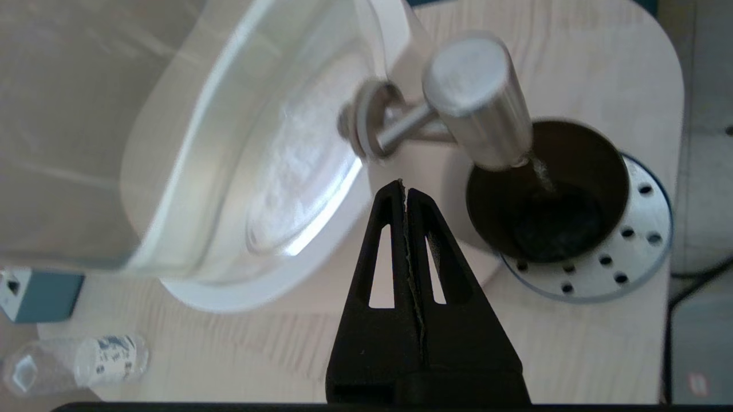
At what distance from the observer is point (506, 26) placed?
39.8 cm

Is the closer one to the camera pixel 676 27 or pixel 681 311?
pixel 681 311

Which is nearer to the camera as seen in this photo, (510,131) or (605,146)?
(510,131)

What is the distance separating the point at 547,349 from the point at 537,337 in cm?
1.1

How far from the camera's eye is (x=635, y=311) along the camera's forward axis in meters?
0.285

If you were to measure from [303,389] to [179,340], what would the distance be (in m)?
0.252

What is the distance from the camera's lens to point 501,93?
101 millimetres

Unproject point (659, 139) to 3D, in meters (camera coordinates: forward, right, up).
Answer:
(0.304, 0.241, 0.058)

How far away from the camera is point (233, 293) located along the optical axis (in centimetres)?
17.5

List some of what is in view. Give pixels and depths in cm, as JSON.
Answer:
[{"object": "small labelled bottle", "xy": [80, 363], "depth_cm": 52.5}]

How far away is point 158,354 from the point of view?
579 millimetres

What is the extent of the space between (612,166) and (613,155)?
1.0 centimetres

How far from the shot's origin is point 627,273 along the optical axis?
25.4 centimetres

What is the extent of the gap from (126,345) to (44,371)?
9.7cm

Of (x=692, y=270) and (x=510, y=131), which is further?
(x=692, y=270)

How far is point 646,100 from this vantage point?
0.314m

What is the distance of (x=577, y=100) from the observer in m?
0.346

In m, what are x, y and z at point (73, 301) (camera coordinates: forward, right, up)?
(0.760, -0.607, -0.189)
